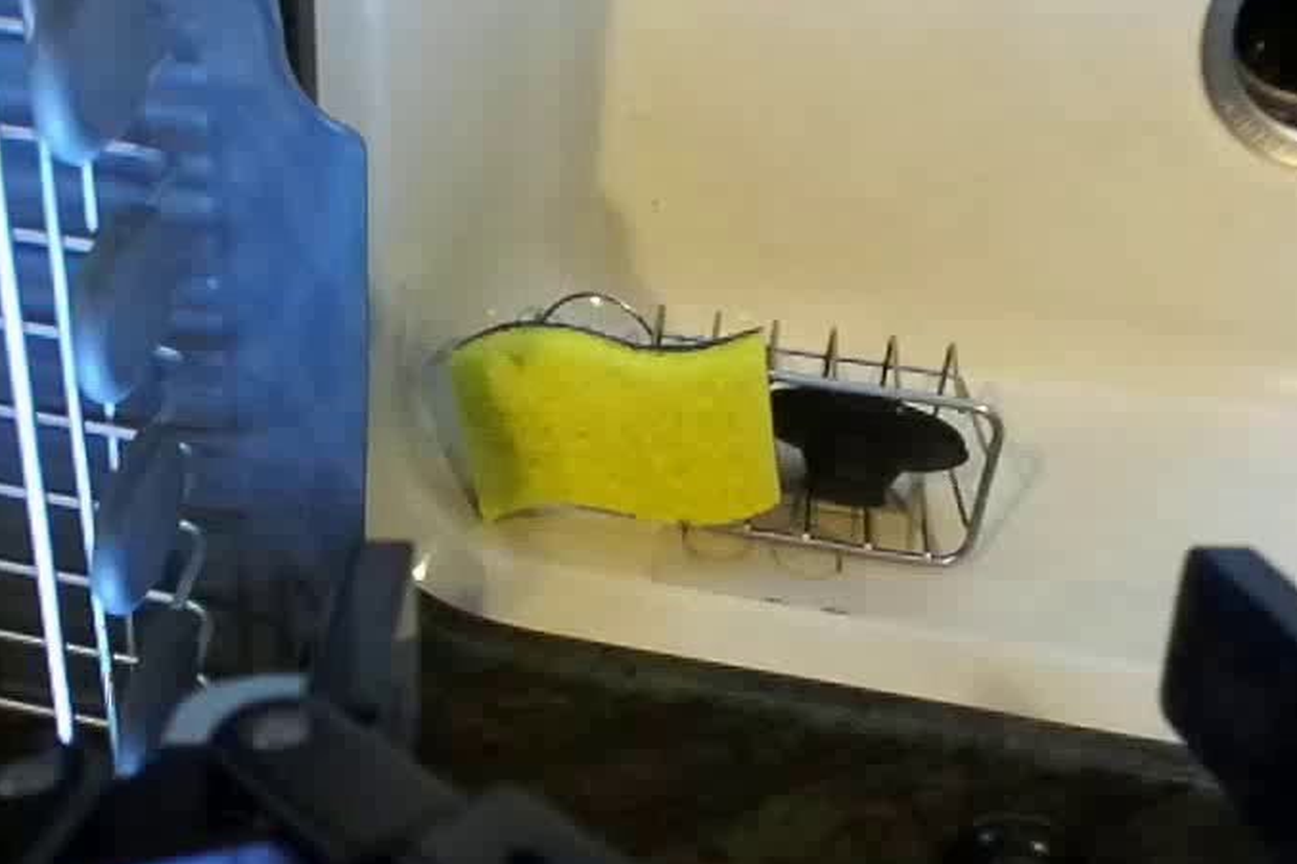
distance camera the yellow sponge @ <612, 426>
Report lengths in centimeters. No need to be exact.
About 51 cm.

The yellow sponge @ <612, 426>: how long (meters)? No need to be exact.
Estimated 0.11 m.

